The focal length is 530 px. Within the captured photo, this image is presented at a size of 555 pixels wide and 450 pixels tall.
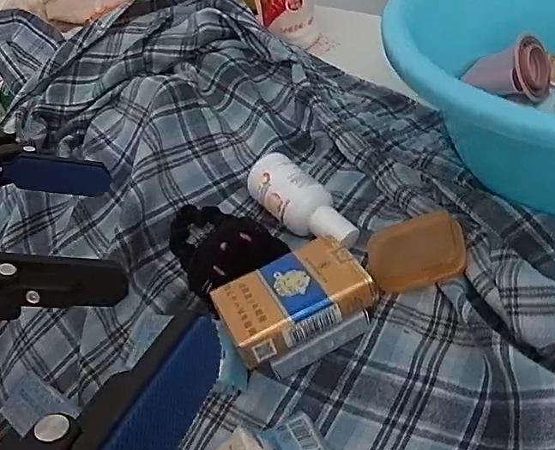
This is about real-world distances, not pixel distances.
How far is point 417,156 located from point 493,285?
13.8 cm

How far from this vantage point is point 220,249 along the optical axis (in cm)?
34.1

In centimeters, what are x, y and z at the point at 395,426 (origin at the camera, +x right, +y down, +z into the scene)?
(5.8, 11.0, 26.7)

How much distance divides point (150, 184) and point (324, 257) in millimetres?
166

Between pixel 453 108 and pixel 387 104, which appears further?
pixel 387 104

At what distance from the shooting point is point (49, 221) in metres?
0.451

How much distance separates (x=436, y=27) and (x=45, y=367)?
39.9 centimetres

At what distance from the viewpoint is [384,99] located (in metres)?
0.455

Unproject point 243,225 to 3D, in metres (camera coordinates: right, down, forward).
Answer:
(-0.023, 0.000, 0.352)

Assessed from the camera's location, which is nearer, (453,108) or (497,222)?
(453,108)

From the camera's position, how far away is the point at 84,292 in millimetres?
189

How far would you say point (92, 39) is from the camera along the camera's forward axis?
0.522 meters

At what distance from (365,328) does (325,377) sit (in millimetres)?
38

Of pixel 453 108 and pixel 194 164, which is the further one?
pixel 194 164

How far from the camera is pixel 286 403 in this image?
297 millimetres

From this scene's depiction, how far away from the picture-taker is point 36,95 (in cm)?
50.1

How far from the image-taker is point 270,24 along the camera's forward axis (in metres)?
0.557
